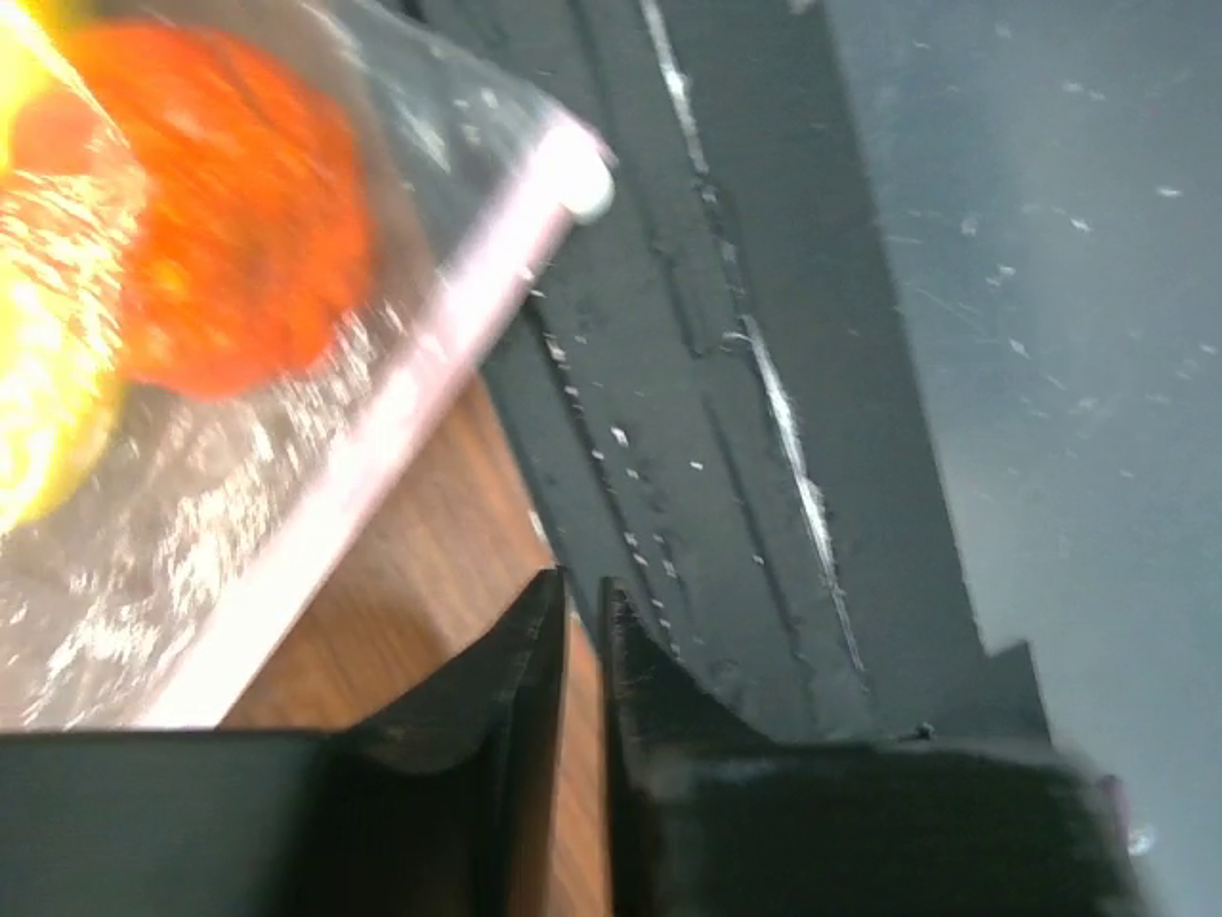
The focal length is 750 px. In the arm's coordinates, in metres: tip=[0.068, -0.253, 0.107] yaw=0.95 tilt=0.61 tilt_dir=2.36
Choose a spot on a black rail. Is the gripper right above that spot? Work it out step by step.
Black rail: at (764, 383)
Where the gripper would land: (559, 469)
Error right in the picture ~ 0.066 m
Error up in the picture ~ 0.028 m
Picture right, in the arm's axes = (cos(yaw), sin(yaw)) = (cos(0.95), sin(0.95)) = (0.582, 0.813)
Picture up, in the arm's axes = (-sin(yaw), cos(yaw)) = (-0.813, 0.582)
Move = error right * picture right + error up * picture up = 0.066 * (0.582, 0.813) + 0.028 * (-0.813, 0.582) = (0.016, 0.070) m
Goal = tip + move = (0.068, -0.253) + (0.016, 0.070) = (0.084, -0.183) m
Length of the move = sqrt(0.016**2 + 0.070**2) = 0.072 m
Lined up (within 0.02 m)? 0.072 >= 0.02, so no
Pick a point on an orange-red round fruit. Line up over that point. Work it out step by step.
Orange-red round fruit: at (230, 211)
Where the gripper would land: (559, 469)
Error right in the picture ~ -0.084 m
Error up in the picture ~ 0.076 m
Picture right, in the arm's axes = (cos(yaw), sin(yaw)) = (cos(0.95), sin(0.95)) = (0.582, 0.813)
Picture up, in the arm's axes = (-sin(yaw), cos(yaw)) = (-0.813, 0.582)
Move = error right * picture right + error up * picture up = -0.084 * (0.582, 0.813) + 0.076 * (-0.813, 0.582) = (-0.111, -0.024) m
Goal = tip + move = (0.068, -0.253) + (-0.111, -0.024) = (-0.043, -0.277) m
Length of the move = sqrt((-0.111)**2 + (-0.024)**2) = 0.114 m
Lined up already (within 0.02 m)? 0.114 >= 0.02, so no
